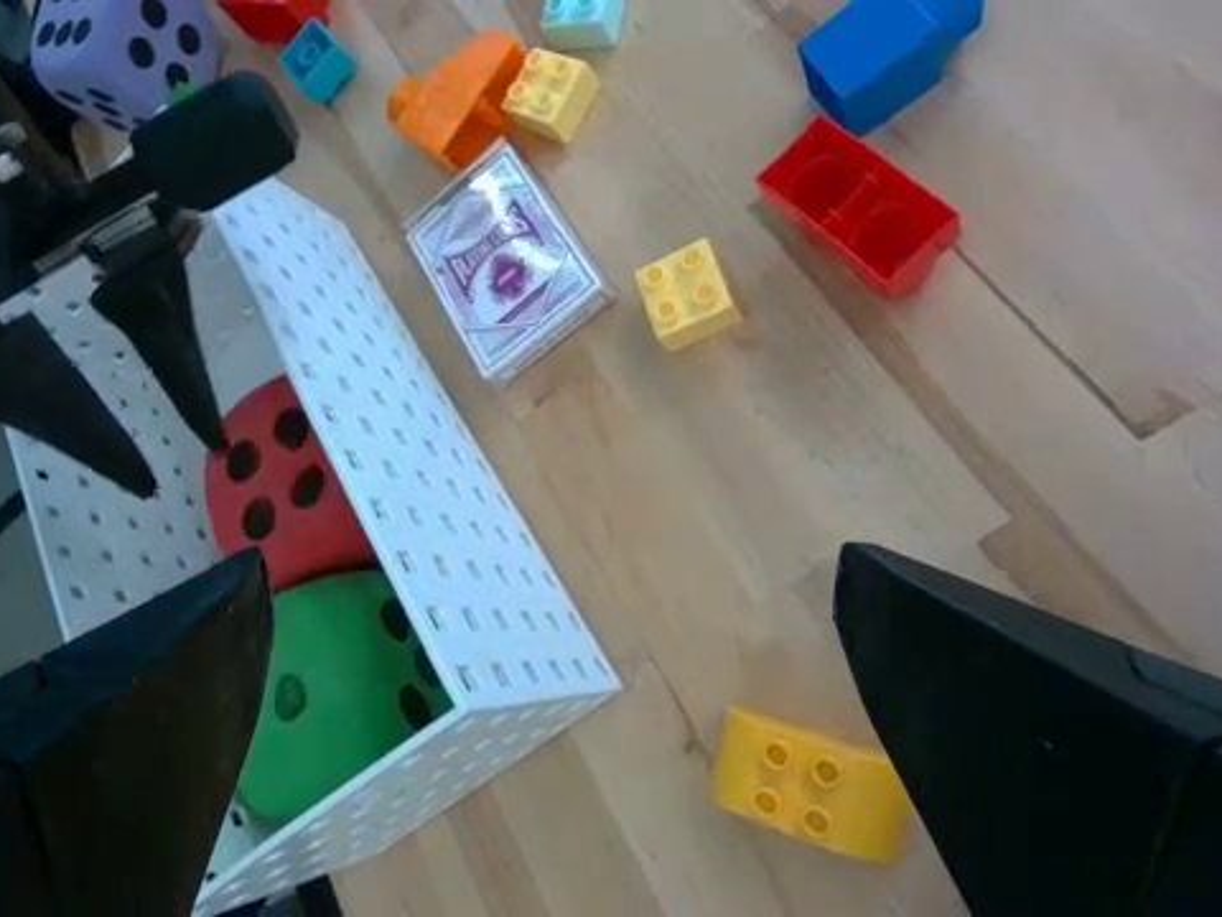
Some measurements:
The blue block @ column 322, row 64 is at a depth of 452 mm.
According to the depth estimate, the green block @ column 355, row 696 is 292 mm from the camera.
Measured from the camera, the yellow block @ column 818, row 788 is 269 mm away.
